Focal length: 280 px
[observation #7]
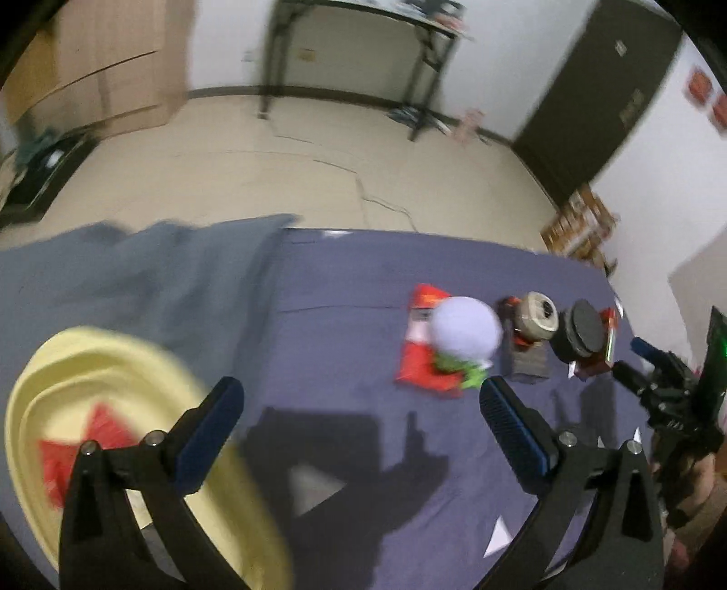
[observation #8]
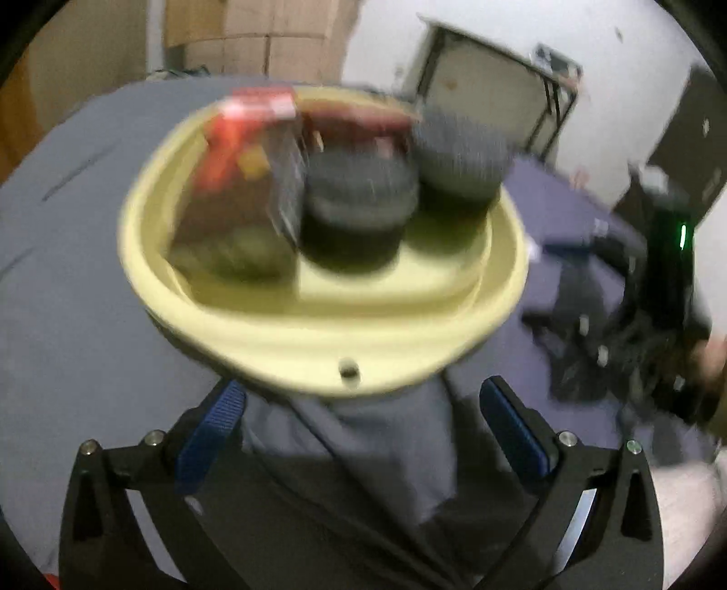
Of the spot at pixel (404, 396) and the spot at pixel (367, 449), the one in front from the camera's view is the spot at pixel (367, 449).
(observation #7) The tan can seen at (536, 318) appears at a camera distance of 21.2 centimetres.
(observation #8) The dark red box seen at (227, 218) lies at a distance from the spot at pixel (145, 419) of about 12.7 centimetres.
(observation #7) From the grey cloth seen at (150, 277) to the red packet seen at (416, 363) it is 23.8 centimetres.
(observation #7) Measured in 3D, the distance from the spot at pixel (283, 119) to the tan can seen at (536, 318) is 139.1 centimetres.
